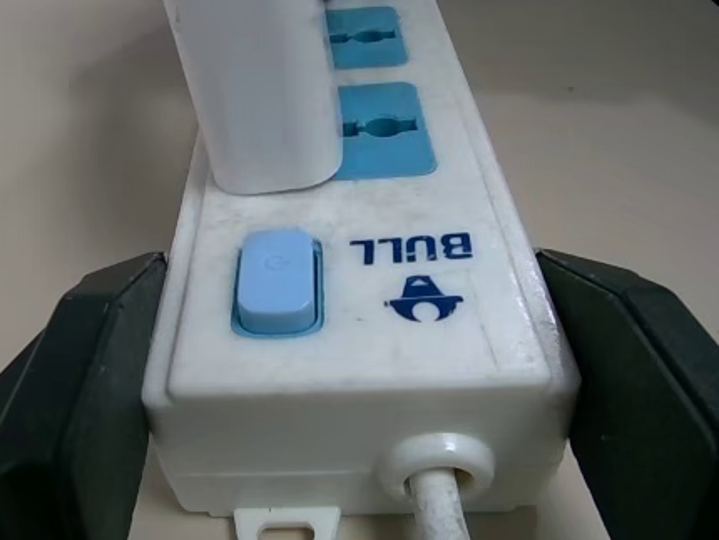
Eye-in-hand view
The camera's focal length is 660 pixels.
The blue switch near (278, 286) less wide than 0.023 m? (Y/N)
Y.
